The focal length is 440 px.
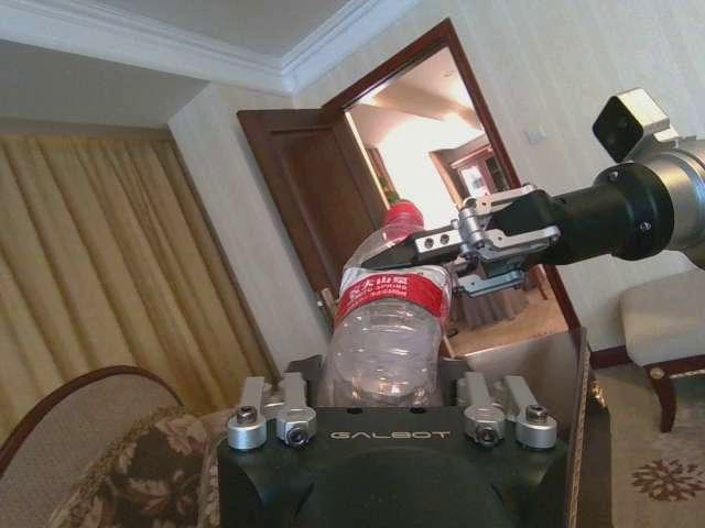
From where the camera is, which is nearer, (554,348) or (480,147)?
(554,348)

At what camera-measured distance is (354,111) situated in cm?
282.5

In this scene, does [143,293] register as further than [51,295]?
Yes

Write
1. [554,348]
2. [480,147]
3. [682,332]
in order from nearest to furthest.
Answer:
[554,348] < [682,332] < [480,147]

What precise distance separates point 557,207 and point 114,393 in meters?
1.757

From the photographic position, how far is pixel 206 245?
2.951 m

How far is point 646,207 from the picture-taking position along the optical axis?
0.280m

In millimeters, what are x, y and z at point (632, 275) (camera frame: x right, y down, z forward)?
(1417, 28, 2186)

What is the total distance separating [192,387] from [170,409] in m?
1.043

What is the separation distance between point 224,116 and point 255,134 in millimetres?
231

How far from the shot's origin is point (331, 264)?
2348mm

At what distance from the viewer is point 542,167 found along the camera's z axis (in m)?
2.270

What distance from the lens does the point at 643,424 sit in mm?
1734

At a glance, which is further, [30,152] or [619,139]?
[30,152]

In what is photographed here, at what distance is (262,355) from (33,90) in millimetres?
1933

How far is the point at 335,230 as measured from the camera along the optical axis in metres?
2.447

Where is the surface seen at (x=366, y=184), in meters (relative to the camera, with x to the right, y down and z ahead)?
(0.079, -0.550, 2.779)

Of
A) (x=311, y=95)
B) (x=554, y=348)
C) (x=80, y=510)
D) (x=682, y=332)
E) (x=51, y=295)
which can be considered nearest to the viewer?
(x=554, y=348)

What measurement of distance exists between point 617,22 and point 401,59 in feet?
3.522

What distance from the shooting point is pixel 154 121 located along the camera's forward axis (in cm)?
247.1

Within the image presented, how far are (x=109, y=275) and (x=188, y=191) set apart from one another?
86.8 cm

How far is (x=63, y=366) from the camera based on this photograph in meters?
2.028

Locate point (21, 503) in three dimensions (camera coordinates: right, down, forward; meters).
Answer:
(-0.996, 0.700, 1.295)
